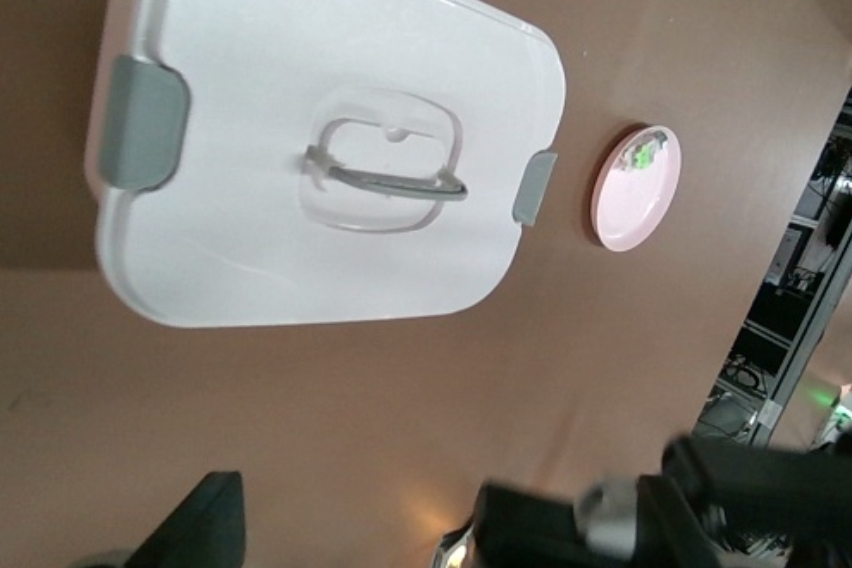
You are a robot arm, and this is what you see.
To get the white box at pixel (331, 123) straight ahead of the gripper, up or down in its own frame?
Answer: up
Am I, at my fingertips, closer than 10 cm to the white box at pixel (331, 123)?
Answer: nope
